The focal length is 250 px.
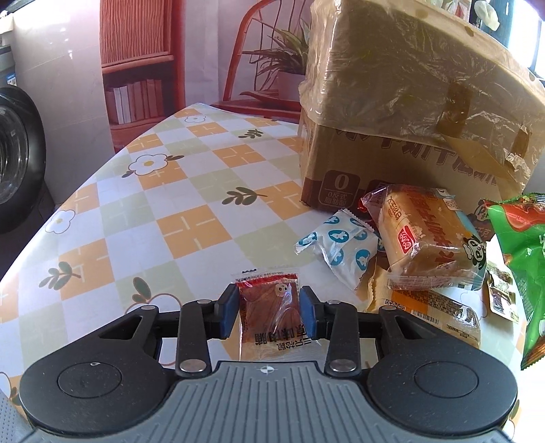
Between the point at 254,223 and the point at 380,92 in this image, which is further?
the point at 254,223

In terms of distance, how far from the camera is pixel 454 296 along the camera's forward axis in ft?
0.558

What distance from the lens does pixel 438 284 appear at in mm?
156

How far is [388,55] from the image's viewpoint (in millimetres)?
149

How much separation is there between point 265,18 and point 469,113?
1.823 feet

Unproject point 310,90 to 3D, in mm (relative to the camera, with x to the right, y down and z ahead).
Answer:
(43, -137, 221)

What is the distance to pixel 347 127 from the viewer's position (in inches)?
7.83

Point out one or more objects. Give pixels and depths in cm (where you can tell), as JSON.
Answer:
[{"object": "green chip bag", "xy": [521, 259]}, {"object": "checked tablecloth", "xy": [162, 190], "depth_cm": 27.1}, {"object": "wrapped bread cake", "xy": [423, 234], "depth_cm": 15.5}, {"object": "washing machine", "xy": [17, 143]}, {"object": "cardboard box", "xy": [409, 112], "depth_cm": 17.8}, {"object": "red chair", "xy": [231, 71], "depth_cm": 56.1}]

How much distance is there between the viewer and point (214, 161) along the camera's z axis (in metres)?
0.324

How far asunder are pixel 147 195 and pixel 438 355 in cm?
28.8

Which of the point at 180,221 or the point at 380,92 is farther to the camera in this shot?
the point at 180,221

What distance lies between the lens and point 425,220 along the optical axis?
0.554 feet

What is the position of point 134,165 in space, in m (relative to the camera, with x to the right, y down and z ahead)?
(-0.182, -0.088, 0.306)

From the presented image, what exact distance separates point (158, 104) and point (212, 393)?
0.664 meters

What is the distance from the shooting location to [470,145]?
0.158 metres

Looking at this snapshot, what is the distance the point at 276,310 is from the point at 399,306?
0.092 m

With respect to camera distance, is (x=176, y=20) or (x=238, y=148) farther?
(x=176, y=20)

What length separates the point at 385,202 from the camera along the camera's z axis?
20.4 centimetres
